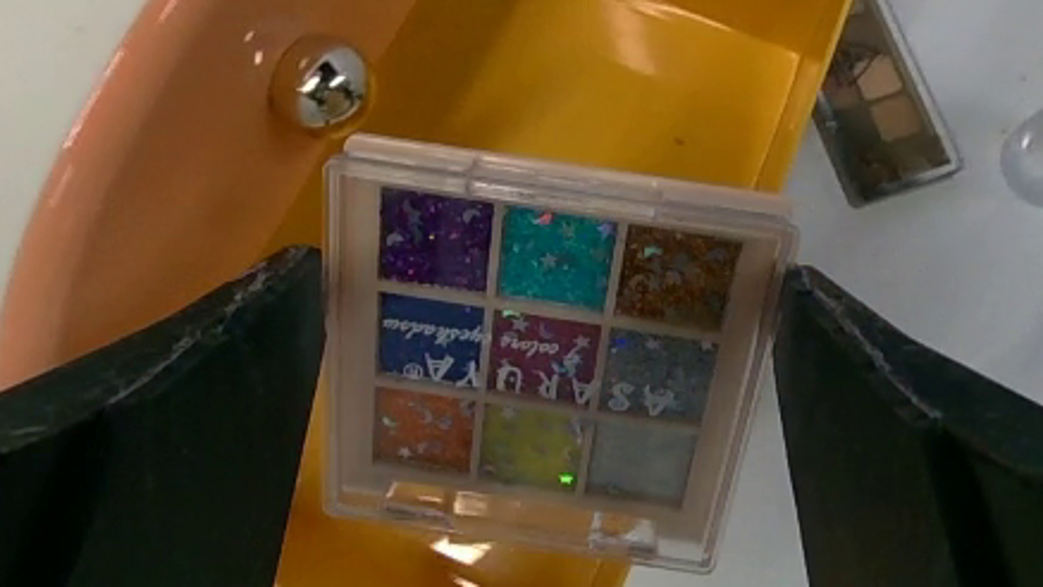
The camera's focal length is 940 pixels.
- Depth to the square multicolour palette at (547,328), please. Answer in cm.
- I'd say 14.3 cm.
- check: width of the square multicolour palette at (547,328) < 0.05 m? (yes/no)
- No.
